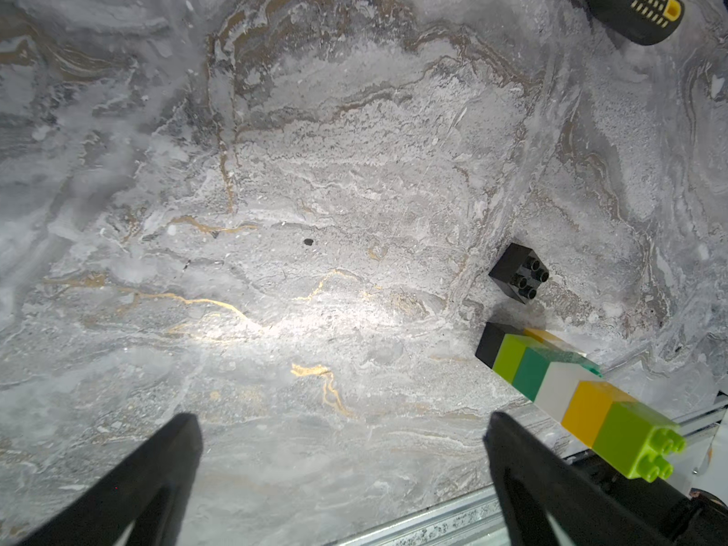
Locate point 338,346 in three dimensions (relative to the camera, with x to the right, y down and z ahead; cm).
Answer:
(-1.9, 4.9, 22.0)

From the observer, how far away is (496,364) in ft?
0.859

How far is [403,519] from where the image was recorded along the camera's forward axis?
1.019ft

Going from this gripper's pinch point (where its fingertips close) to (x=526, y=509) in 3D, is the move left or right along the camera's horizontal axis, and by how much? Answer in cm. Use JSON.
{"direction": "right", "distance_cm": 4.9}

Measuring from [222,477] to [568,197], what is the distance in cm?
33.7

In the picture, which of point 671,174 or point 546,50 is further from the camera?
point 671,174

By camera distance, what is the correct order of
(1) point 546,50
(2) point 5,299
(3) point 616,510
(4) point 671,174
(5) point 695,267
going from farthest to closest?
(5) point 695,267 → (4) point 671,174 → (1) point 546,50 → (2) point 5,299 → (3) point 616,510

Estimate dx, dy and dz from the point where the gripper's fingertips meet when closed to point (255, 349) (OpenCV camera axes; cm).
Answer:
(-6.4, 0.0, 9.7)

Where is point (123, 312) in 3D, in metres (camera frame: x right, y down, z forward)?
(-0.130, 0.020, 0.157)

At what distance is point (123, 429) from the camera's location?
17.5 cm

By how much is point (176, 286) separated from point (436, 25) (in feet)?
0.683

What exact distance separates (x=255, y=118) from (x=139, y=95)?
0.053 m

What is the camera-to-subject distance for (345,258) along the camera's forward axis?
0.661 feet

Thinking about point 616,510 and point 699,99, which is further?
point 699,99

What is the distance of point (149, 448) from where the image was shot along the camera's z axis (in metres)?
0.076

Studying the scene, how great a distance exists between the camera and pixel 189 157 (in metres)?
0.149

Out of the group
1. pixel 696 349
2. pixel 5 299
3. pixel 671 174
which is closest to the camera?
pixel 5 299

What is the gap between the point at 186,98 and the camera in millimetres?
141

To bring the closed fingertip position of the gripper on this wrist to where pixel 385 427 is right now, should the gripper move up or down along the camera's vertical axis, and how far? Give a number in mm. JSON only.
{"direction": "down", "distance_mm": 74}

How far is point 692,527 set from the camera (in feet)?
1.295

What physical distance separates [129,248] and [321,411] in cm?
16.2

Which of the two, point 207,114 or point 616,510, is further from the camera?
point 207,114

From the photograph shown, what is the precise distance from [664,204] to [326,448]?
0.392 metres

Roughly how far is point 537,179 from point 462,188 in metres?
0.073

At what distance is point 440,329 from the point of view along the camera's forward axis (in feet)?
0.837

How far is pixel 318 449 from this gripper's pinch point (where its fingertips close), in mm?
167

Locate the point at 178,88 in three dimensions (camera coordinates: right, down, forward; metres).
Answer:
(-0.090, -0.084, 0.138)
